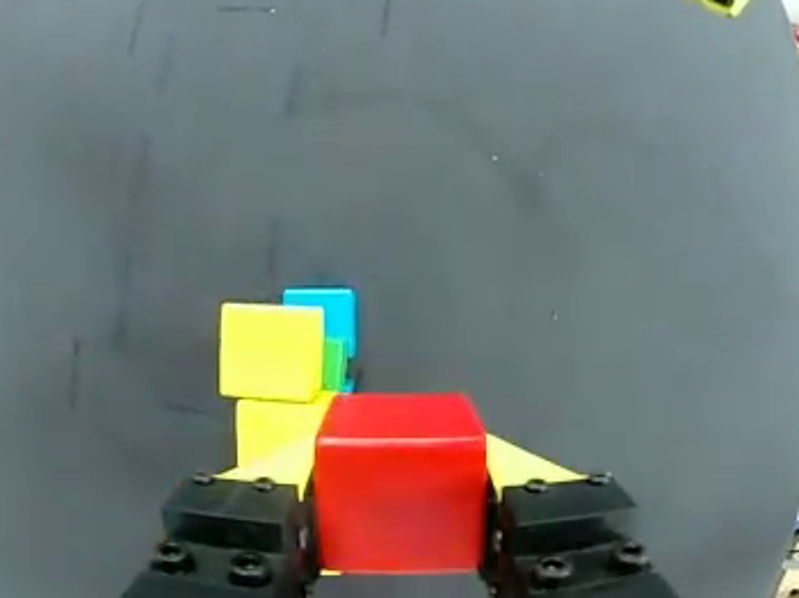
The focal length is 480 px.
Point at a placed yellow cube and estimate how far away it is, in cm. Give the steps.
Position in the image: (272, 348)
Endpoints: (271, 306), (271, 398)
Apparent span = 398 - 306 = 92 px
Physical span ≈ 3.0 cm
Depth = focal length · physical span / apparent span = 480 · 3.0 / 92 = 15.7 cm
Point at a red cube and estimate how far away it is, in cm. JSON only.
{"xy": [400, 457], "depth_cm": 8.3}
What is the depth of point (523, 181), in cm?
25.0
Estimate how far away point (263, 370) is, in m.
0.15
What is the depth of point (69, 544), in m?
0.21
